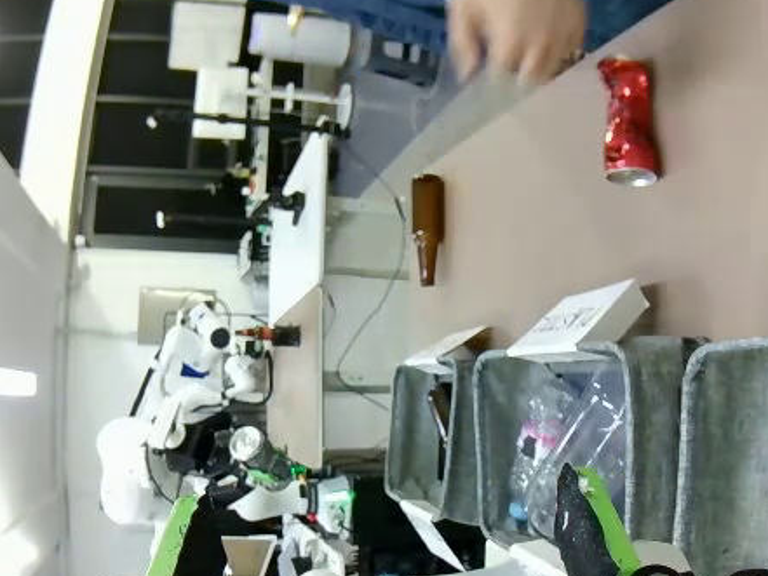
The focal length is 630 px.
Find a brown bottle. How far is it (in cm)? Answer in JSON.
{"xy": [427, 188], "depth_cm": 106.3}
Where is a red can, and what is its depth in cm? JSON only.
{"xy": [633, 162], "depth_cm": 54.7}
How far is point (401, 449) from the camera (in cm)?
105.7
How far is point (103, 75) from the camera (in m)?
5.868
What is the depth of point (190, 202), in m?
5.982
